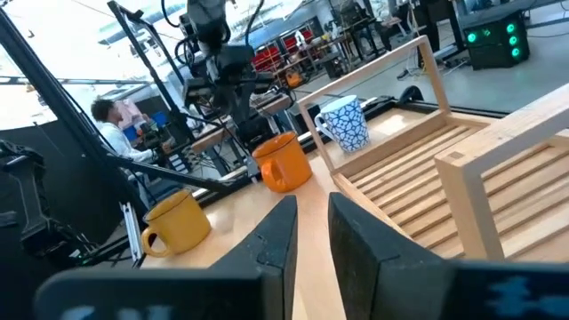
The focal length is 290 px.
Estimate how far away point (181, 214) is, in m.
0.577
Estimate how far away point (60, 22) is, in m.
4.028
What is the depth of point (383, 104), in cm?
78.3
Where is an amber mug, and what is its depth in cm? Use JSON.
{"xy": [279, 156], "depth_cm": 59.1}
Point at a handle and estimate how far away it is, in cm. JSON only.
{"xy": [148, 231], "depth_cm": 57.8}
